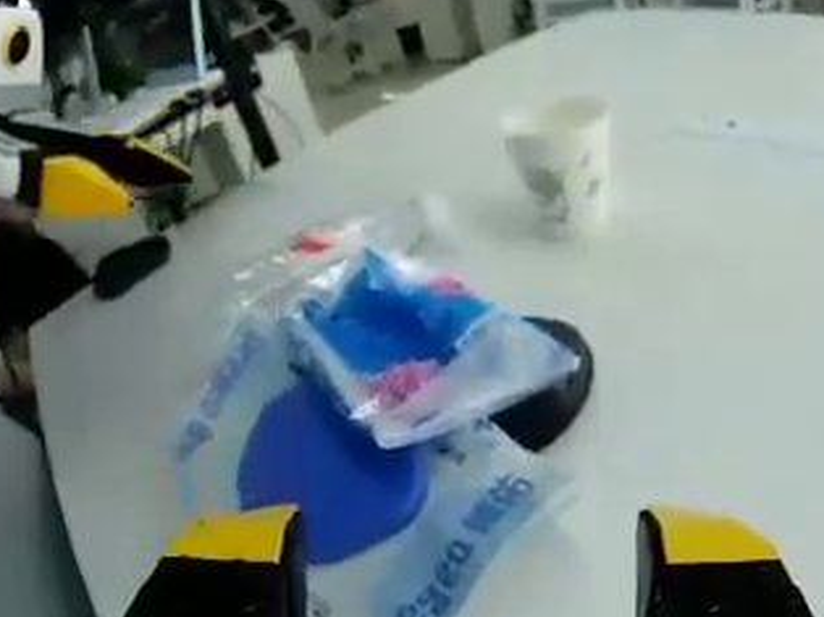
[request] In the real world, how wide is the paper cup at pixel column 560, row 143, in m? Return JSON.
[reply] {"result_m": 0.060}
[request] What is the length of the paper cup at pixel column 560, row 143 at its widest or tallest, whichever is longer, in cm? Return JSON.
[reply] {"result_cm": 9.3}
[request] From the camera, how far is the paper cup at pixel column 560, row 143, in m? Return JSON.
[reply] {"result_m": 0.333}
